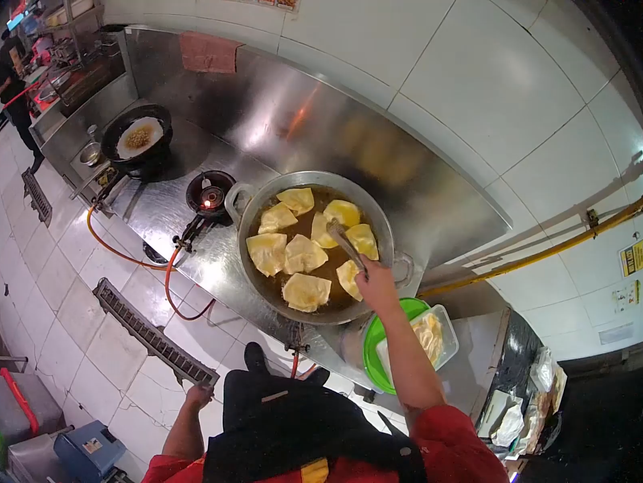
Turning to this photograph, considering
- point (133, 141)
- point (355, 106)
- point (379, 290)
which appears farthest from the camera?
point (355, 106)

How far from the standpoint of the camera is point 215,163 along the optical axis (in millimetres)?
1020

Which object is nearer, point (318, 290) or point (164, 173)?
point (318, 290)

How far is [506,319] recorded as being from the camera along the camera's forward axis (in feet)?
2.598

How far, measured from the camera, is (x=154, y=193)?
0.858 m

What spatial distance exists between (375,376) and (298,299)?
1.024ft

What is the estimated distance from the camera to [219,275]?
824 mm

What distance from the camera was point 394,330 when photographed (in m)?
0.466

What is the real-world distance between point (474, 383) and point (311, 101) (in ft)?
4.781

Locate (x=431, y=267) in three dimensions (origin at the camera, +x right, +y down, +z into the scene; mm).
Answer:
(523, 118, 1084)

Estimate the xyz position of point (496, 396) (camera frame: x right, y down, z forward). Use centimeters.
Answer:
(69.7, 58.8, 63.7)

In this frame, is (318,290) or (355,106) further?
(355,106)

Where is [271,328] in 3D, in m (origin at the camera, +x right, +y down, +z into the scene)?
(-0.175, 0.311, 0.833)

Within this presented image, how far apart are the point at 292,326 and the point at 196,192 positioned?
60.7cm

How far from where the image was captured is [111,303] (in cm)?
122.1

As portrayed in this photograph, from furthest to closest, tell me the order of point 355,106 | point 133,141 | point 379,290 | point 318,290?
point 355,106
point 133,141
point 318,290
point 379,290

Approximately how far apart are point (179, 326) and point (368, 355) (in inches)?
48.66

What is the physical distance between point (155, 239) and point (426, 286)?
1.293 m

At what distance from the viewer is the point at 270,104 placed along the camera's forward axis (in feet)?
3.653

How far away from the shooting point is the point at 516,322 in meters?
0.794

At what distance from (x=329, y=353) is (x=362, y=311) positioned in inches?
11.52

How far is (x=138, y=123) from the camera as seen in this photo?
2.588 ft

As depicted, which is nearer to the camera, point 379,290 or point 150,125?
point 379,290
